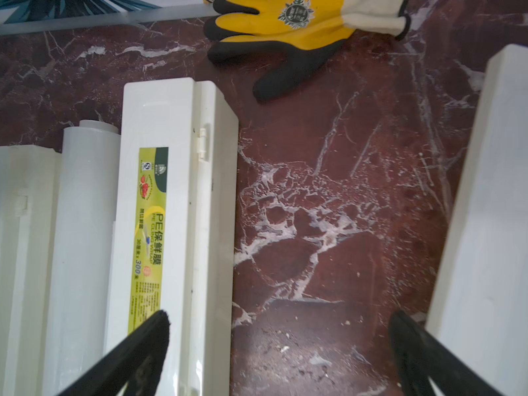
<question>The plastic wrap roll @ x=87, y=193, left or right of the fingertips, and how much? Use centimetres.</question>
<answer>22.2 cm left, approximately.</answer>
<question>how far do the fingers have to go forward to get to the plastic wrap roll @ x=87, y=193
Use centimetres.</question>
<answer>Approx. 16.7 cm.</answer>
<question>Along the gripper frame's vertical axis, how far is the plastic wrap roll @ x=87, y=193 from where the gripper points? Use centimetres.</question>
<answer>You'd move 2.6 cm down.</answer>
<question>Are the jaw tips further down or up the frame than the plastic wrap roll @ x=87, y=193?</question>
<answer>In the frame, the jaw tips appear further down.</answer>
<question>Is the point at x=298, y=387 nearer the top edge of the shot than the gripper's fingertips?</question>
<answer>No.</answer>
